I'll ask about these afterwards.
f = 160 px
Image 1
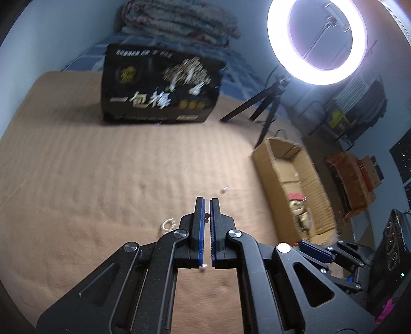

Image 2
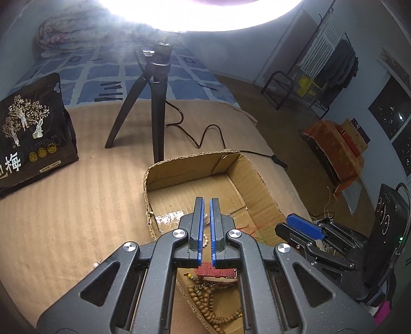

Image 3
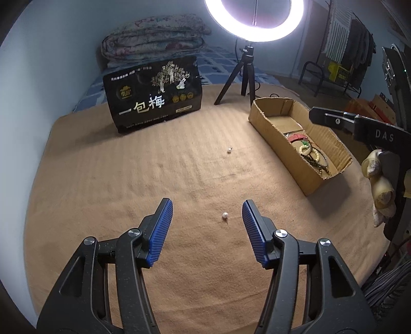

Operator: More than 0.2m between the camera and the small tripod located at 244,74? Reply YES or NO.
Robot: YES
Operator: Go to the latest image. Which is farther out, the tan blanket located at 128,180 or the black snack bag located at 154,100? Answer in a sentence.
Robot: The black snack bag sits farther back.
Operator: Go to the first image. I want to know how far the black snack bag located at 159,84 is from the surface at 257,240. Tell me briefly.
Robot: roughly 0.338m
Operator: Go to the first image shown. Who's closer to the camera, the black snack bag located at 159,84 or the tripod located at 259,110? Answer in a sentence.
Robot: The black snack bag sits closer.
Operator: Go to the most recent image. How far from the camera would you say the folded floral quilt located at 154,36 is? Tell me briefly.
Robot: Approximately 0.746m.
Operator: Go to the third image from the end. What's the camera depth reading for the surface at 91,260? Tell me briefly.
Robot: About 0.139m from the camera.
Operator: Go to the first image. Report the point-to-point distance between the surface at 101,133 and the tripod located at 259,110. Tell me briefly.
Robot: Around 0.415m, point to point.
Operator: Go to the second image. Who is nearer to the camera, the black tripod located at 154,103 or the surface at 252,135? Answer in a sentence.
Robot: The closer one is the black tripod located at 154,103.
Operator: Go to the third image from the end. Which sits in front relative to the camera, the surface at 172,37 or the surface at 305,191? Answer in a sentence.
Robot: The nearer one is the surface at 305,191.
